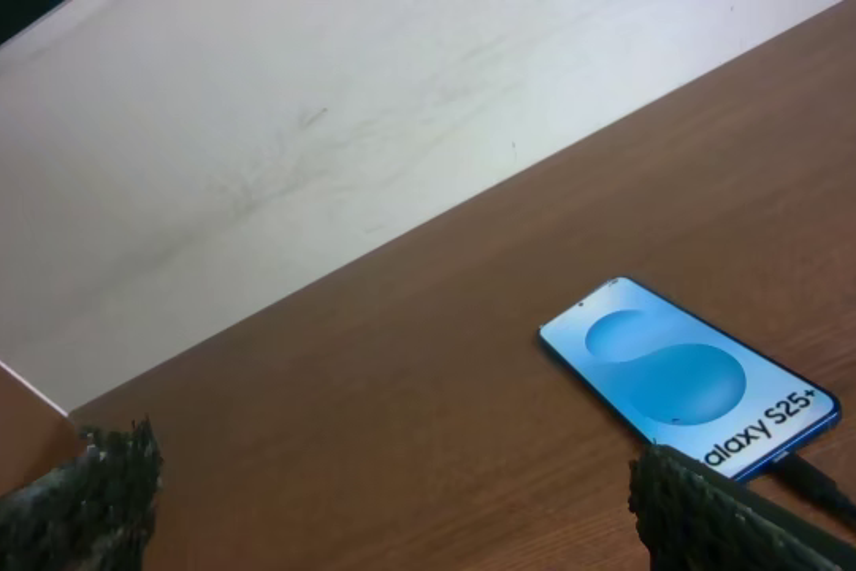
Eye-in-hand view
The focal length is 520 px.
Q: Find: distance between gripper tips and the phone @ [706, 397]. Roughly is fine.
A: Around 22 cm to the phone @ [706, 397].
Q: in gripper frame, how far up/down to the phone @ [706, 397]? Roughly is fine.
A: You'd move 9 cm down.
